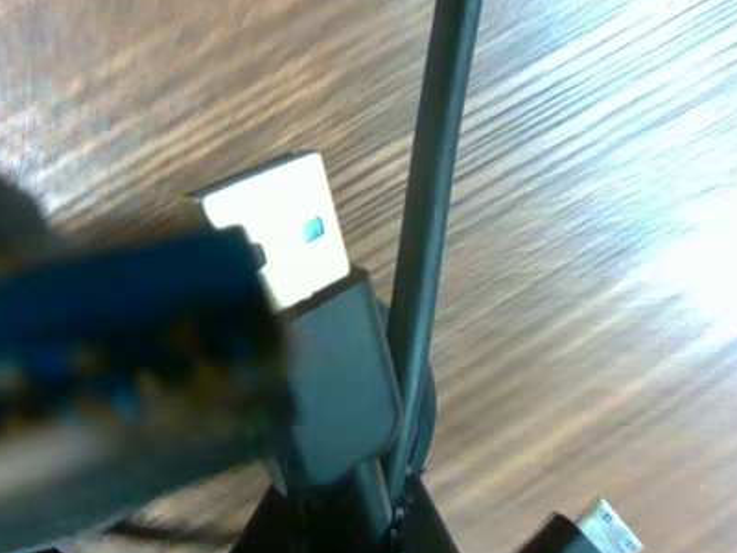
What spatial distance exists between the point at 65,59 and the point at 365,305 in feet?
0.203

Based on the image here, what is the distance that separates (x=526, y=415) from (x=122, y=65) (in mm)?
101

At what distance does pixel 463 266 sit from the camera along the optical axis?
11.6 centimetres

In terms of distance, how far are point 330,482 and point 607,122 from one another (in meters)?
0.086

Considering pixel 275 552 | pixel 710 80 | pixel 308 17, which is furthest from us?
pixel 710 80

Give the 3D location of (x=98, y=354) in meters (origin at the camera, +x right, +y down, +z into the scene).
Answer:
(-0.036, 0.011, 0.079)

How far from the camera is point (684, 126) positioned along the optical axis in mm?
121

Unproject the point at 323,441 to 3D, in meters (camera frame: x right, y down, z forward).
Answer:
(-0.006, 0.021, 0.076)

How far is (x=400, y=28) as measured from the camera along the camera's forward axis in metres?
0.103

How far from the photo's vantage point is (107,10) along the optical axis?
0.300 ft

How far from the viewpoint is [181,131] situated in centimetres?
9.8

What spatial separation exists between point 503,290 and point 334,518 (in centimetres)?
6.1

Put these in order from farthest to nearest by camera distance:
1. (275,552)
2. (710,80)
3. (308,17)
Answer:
(710,80), (308,17), (275,552)

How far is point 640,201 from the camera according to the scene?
0.122 meters

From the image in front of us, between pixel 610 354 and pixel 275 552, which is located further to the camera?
pixel 610 354

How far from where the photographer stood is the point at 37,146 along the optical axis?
0.305 ft

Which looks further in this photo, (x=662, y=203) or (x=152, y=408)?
(x=662, y=203)

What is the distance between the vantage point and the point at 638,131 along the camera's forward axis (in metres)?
0.119

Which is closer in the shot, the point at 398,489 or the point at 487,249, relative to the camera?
the point at 398,489

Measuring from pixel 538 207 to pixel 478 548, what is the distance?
75mm

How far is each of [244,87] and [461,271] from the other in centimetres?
5.2

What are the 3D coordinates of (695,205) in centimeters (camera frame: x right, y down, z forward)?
(6.8, -1.5, 12.6)

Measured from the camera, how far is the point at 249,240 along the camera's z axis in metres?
0.071
